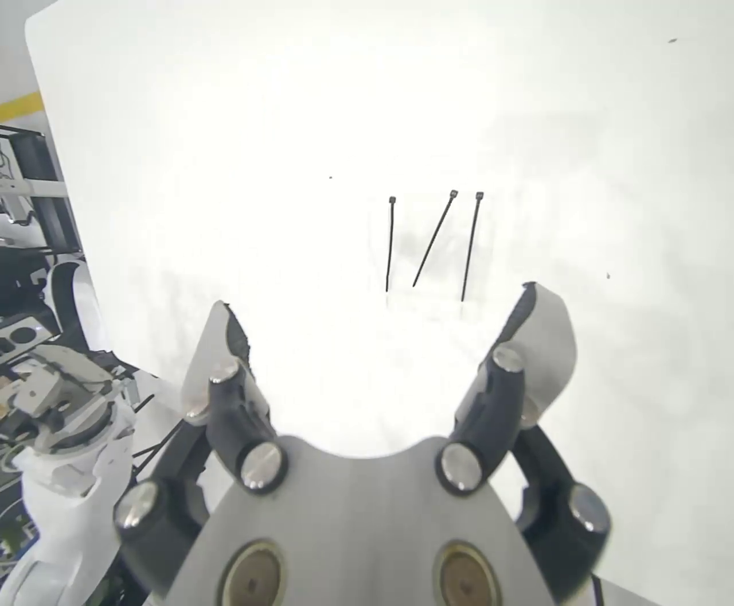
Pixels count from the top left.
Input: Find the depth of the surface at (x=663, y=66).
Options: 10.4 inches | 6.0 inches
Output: 6.0 inches
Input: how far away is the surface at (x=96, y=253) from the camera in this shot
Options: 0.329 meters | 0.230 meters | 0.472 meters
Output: 0.472 meters
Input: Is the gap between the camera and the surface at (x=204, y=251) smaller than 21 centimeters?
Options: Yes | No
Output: No
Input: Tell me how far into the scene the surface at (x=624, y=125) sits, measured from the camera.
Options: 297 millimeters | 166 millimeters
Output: 166 millimeters
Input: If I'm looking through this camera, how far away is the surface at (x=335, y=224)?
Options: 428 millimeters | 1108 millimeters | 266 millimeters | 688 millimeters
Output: 266 millimeters
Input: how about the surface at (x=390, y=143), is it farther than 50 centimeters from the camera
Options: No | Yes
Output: No
